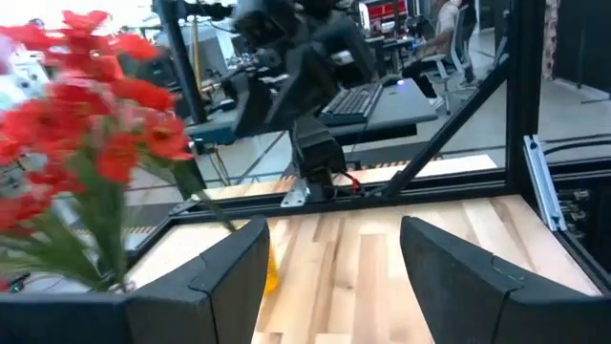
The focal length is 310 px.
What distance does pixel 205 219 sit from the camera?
27.85 inches

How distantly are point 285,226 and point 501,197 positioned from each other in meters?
0.396

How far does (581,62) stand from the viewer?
3.305m

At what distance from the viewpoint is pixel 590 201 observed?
51.5 cm

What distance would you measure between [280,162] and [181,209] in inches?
103.63

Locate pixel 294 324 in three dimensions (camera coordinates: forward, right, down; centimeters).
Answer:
(39.4, -1.7, 19.1)

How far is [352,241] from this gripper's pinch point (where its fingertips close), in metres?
0.430

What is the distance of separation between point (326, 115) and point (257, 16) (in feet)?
2.247

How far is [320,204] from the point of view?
627 mm

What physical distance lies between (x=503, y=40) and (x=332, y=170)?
354 mm

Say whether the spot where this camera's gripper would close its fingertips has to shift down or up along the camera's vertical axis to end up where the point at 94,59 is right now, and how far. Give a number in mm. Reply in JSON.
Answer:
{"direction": "up", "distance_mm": 95}

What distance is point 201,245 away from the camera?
0.620 metres

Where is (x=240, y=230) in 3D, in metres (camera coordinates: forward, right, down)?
(0.092, -0.020, 0.017)

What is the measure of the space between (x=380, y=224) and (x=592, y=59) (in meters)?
4.075

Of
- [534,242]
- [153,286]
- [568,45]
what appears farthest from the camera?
[568,45]

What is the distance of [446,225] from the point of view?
0.506 metres

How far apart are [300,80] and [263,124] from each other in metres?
0.076

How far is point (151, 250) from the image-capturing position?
0.647 m

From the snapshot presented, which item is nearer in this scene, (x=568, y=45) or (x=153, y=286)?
(x=153, y=286)

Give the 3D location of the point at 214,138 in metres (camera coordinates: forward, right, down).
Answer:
(1.014, -0.308, -0.121)

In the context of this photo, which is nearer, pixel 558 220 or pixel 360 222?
pixel 558 220

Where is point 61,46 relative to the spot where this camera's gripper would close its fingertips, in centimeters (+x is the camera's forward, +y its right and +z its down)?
(8.3, -16.5, -10.0)

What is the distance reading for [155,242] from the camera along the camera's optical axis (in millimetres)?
668

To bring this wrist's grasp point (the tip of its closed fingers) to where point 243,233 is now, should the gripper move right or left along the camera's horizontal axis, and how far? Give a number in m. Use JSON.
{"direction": "left", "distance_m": 0.029}

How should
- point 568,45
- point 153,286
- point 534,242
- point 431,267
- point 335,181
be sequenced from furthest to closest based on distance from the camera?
1. point 568,45
2. point 335,181
3. point 534,242
4. point 431,267
5. point 153,286

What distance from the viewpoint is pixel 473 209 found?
527 millimetres

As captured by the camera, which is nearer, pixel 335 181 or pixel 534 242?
pixel 534 242
